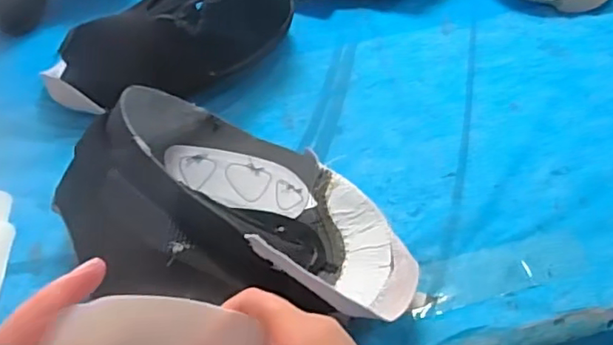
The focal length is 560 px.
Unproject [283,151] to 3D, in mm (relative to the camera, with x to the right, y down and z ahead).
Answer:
(-19, -20, 540)

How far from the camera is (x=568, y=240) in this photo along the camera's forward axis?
487 mm

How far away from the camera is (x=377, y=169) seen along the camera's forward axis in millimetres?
567

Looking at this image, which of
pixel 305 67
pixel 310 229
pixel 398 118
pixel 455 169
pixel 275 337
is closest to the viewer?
pixel 275 337

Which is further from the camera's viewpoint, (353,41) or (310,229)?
(353,41)

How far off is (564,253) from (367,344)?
196mm

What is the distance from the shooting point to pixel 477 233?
50.4 cm

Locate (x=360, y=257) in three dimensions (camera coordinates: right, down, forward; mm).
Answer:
(46, 70, 470)

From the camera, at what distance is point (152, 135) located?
20.93 inches

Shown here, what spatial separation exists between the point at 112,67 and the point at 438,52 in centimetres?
36.5

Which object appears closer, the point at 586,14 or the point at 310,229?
the point at 310,229

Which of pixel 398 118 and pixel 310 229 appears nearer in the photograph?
pixel 310 229

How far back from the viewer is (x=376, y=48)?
0.684m

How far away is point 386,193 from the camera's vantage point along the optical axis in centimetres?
54.8

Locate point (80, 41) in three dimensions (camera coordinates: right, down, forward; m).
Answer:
(-0.224, -0.134, 0.611)

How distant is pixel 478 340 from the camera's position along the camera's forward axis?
0.439m

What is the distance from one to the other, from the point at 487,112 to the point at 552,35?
0.580 feet

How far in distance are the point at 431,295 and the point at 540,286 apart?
0.094 metres

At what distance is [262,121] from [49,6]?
1.124 ft

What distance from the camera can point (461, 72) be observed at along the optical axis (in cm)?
64.1

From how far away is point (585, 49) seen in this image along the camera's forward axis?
637 mm

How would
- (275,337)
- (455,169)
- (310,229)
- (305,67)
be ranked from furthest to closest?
(305,67)
(455,169)
(310,229)
(275,337)

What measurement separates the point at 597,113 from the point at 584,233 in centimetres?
16.7
